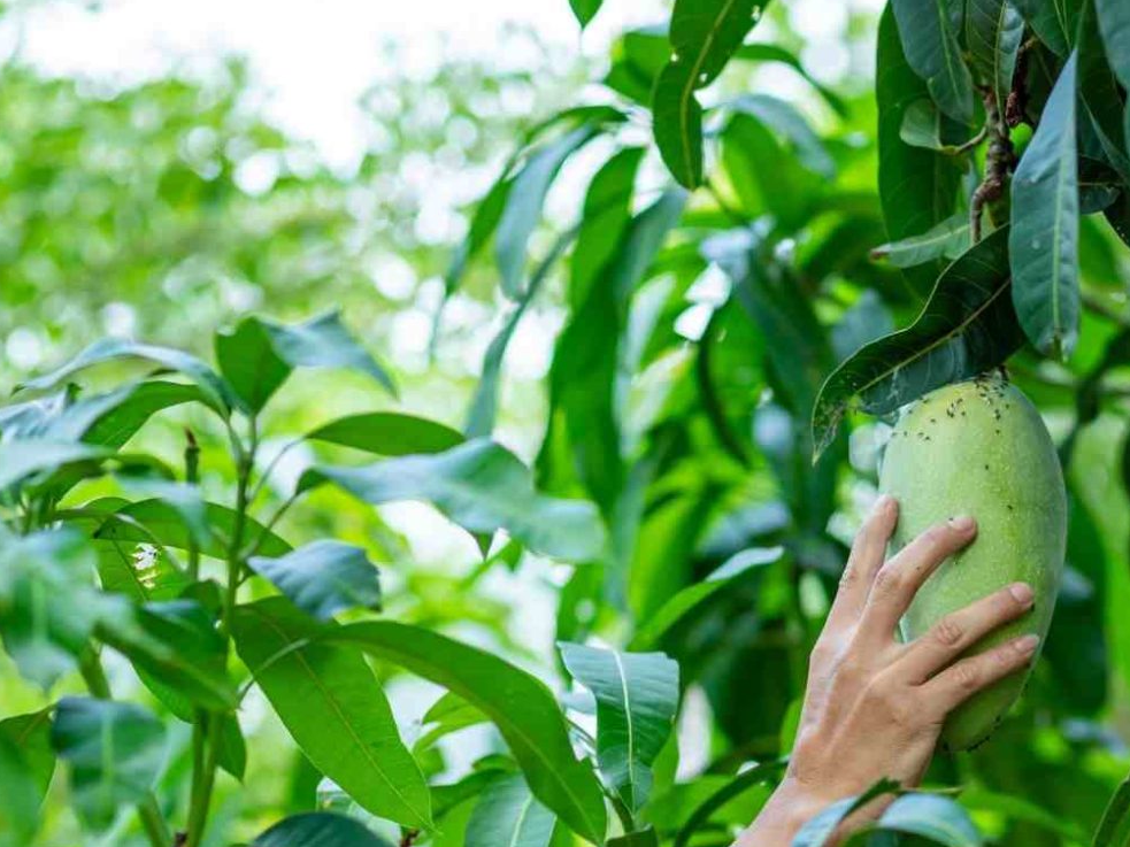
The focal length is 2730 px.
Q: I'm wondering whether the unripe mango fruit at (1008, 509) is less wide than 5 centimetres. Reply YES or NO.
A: NO.
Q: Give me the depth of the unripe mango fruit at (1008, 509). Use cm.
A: 123 centimetres.
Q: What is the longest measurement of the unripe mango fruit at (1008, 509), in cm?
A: Roughly 16 centimetres.
